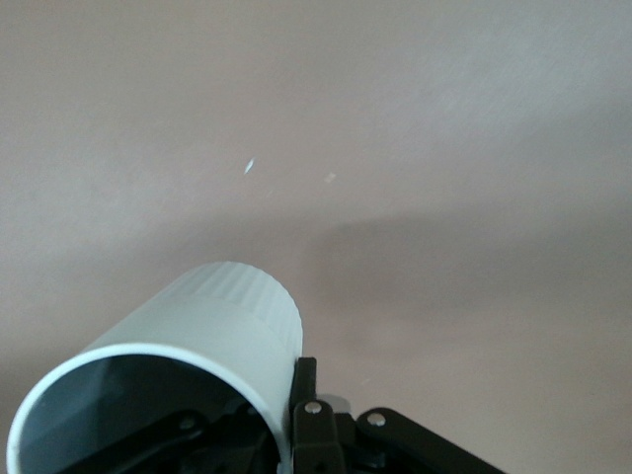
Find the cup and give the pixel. x=197, y=336
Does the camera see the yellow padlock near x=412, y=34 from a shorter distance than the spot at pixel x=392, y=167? not in frame
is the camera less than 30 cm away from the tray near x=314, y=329 no tray in this image
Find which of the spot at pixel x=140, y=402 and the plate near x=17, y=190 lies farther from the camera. no plate in view
